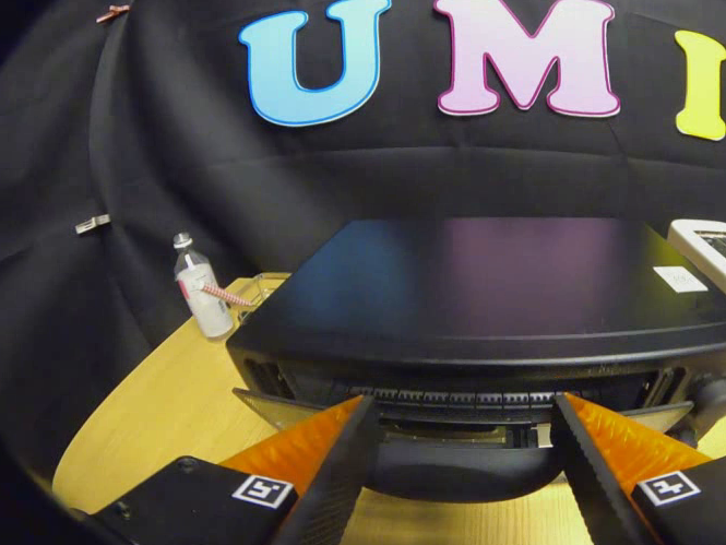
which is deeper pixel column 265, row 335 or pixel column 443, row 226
pixel column 443, row 226
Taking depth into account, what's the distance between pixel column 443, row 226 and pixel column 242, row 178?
Straight line: 0.591 m.
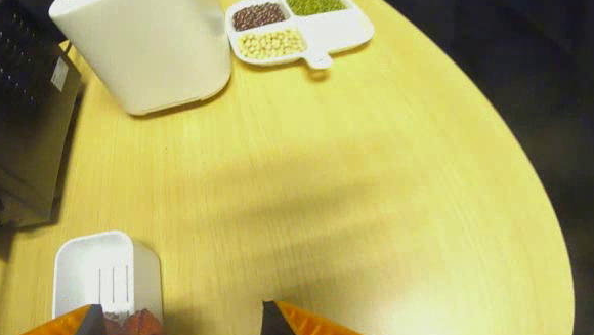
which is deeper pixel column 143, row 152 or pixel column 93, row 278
pixel column 143, row 152
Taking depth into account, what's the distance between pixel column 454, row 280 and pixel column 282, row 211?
Straight line: 0.140 m.
